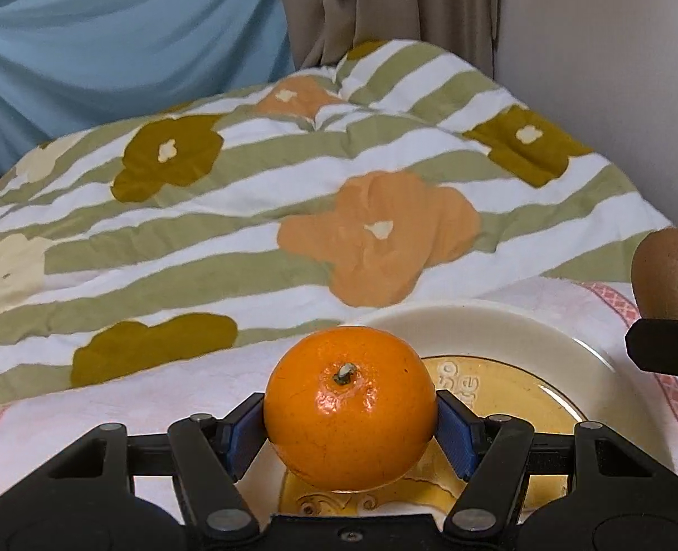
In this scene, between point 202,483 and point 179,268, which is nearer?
point 202,483

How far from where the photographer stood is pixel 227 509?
2.46 inches

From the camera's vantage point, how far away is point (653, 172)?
2.353ft

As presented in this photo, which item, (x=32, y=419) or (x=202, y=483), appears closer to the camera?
(x=202, y=483)

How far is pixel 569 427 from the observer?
176mm

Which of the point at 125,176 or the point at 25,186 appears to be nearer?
the point at 125,176

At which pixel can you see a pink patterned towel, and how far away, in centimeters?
(52, 421), 21.9 centimeters

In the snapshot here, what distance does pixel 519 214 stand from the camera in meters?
0.566

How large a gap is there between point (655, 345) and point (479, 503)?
0.092 metres

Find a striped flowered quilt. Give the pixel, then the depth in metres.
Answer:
(303, 187), 0.652 metres

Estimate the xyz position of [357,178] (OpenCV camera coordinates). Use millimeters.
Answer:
(29, -157, 656)

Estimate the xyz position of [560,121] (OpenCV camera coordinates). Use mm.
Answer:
(608, -440, 984)

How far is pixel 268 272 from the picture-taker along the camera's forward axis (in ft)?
1.766

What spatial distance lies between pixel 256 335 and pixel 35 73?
126.3 cm

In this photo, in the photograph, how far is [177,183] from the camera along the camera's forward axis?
0.700 meters

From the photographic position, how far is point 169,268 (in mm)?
571

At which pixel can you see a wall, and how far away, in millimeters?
(665, 59), 559 millimeters

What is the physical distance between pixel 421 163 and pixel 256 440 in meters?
0.594

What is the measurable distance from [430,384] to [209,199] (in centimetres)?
60.9

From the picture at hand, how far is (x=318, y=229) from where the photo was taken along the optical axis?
59.1 centimetres
